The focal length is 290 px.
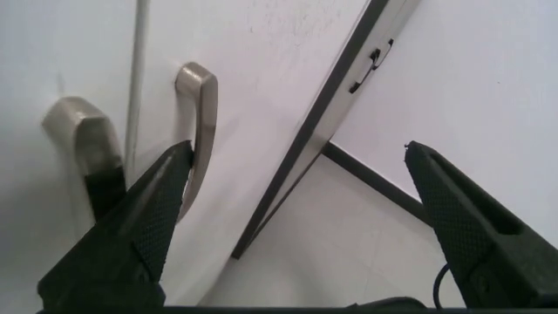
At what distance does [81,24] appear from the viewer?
0.243 feet

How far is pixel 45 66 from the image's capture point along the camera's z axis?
0.072 metres

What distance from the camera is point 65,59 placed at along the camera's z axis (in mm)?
76

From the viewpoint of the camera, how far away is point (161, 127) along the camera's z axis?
0.429 ft

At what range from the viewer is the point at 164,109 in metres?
0.129

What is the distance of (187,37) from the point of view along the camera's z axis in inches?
4.53

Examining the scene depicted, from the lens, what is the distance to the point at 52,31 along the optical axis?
0.069m

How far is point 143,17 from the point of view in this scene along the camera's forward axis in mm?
89
